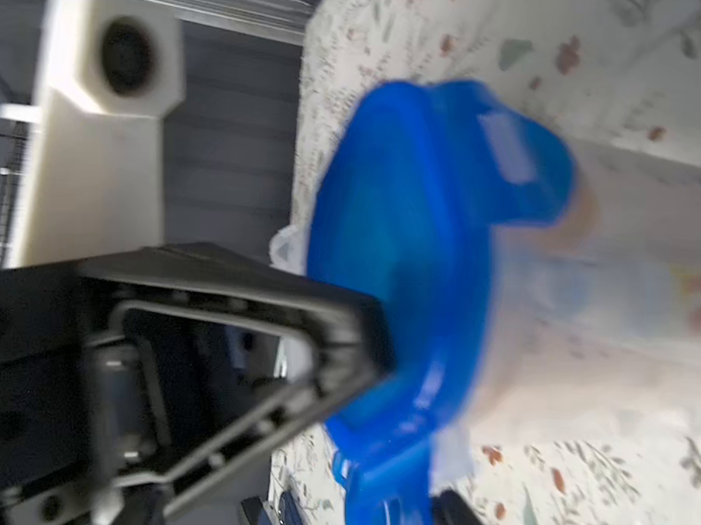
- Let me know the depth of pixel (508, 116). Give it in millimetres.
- 108 mm
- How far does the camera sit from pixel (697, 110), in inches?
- 8.4 in
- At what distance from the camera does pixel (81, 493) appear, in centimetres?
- 12.7 cm
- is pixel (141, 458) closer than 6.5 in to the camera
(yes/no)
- Yes
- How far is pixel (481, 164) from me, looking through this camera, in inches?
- 3.9 in
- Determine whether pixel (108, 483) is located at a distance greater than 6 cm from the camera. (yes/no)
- Yes
